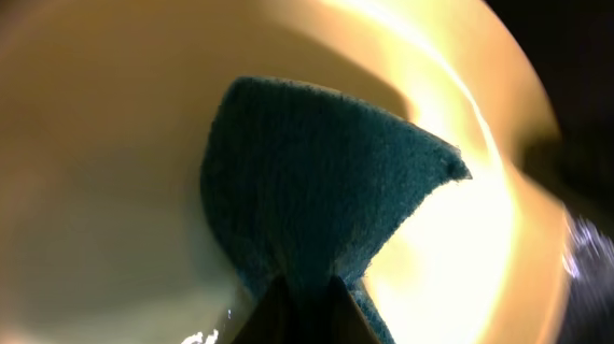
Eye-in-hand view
Measured in 3D, the distance from the surface at (72, 338) to the sponge seen at (315, 202) is 7.9 centimeters.
Out of the surface at (204, 24) and the surface at (532, 110), the one further from the camera is the surface at (532, 110).
The surface at (124, 311) lies at roughly 10.0 centimeters from the camera.
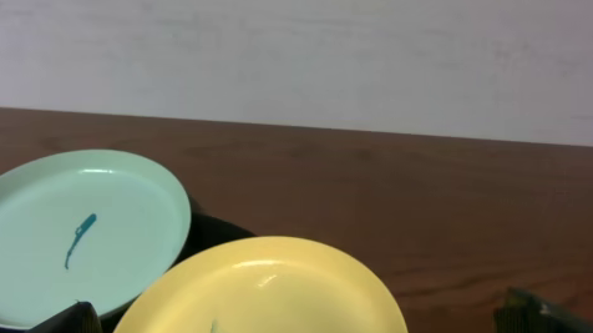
Measured in 3D, the distance from the surface at (592, 60) to the surface at (399, 139) is 29.0 centimeters.
Out of the surface at (399, 139) and the yellow plate seen at (265, 331), the one further from the camera is the surface at (399, 139).
The surface at (282, 147) lies at roughly 54.9 centimeters from the camera.
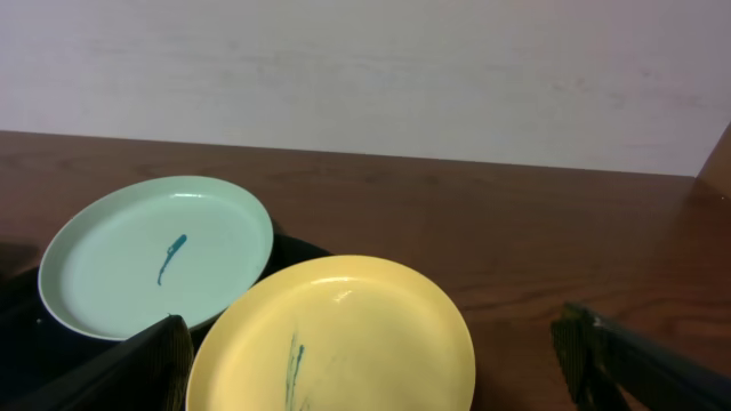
Measured in 3D, the distance from the surface at (126, 347) to the back plate seen at (154, 257) is 28.7 centimeters.
Out of the surface at (584, 250) and the back plate seen at (154, 257), the one further from the camera is the surface at (584, 250).
The surface at (126, 347) lies at roughly 7.5 centimeters from the camera.
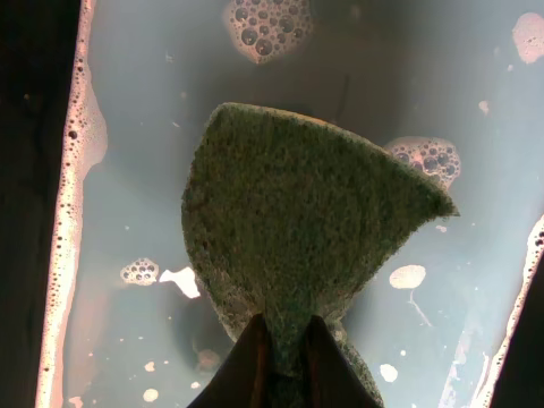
Measured in 3D, the distance from the surface at (388, 130) to the surface at (102, 101) is 9.5 centimeters.
Out of the surface at (516, 125) and the green sponge seen at (306, 215), the one further from the camera is the surface at (516, 125).
The surface at (388, 130) lies at roughly 12.3 centimeters from the camera.
